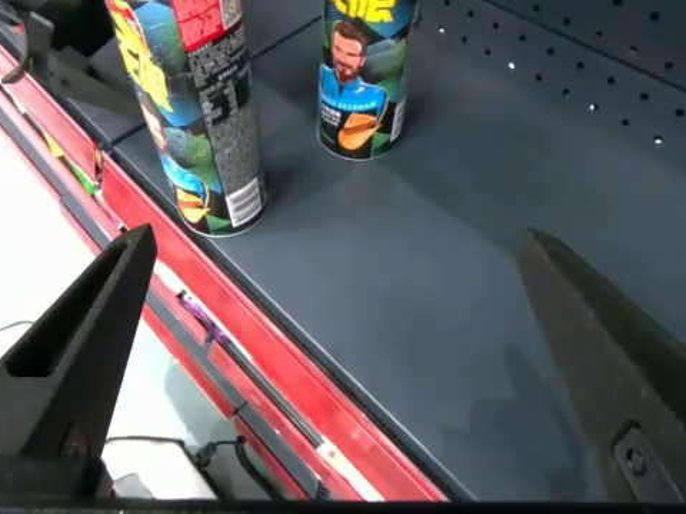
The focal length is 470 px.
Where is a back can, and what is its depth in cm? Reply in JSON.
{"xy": [366, 23], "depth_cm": 26.5}
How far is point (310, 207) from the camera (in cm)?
33.7
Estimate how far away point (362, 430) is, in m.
0.262
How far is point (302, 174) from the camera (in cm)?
35.4
